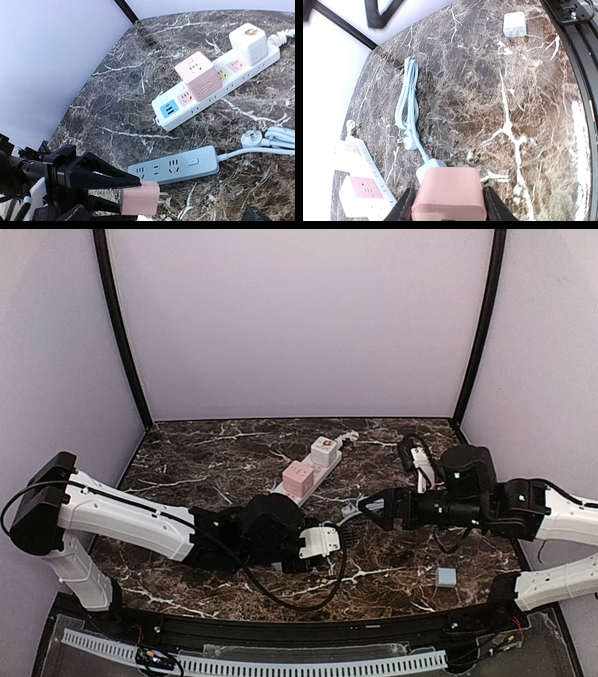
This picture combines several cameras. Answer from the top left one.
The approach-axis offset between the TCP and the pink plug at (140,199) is 7.7 centimetres.
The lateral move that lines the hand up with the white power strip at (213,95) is 9.3 centimetres to the right.
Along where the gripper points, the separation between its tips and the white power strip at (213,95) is 27.4 centimetres.
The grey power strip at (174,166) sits 30.9 centimetres from the camera.
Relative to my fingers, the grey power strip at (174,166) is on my right.
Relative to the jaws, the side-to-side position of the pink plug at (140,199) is 2.8 centimetres to the left.
